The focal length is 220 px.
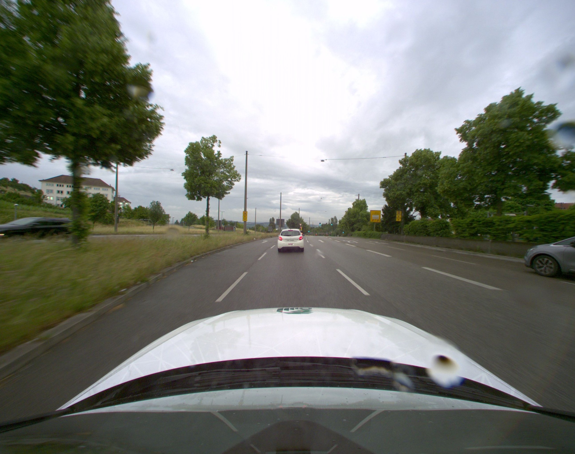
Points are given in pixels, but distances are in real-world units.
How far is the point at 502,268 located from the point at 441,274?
12.9 ft

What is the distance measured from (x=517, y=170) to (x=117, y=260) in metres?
22.4

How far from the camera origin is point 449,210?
2315 centimetres

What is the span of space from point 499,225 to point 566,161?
19.8 ft

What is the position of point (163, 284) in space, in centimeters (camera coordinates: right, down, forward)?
(-364, 163, 611)

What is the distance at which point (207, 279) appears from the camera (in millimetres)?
6469

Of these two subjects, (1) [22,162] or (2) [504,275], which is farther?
(2) [504,275]

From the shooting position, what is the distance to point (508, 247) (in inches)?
475

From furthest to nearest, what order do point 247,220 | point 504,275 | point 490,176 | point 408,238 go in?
point 247,220 > point 408,238 > point 490,176 > point 504,275

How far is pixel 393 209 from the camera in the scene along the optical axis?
97.4 feet

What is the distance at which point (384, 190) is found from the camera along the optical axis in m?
26.0

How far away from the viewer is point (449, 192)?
1675 cm

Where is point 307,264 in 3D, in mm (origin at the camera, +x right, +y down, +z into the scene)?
(657, 1578, 8806)

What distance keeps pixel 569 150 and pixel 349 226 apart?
41.6 metres

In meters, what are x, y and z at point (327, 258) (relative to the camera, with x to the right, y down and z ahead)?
(1.74, 1.57, 10.55)

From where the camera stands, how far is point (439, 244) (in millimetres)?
17657

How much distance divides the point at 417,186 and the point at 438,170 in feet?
9.12

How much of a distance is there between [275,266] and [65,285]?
18.8ft

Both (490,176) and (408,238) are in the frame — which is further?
(408,238)

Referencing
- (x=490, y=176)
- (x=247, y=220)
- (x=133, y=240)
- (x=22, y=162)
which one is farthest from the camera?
(x=247, y=220)

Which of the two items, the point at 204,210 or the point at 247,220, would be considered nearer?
the point at 204,210

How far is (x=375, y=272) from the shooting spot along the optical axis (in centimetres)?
726

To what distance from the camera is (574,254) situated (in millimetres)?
6528
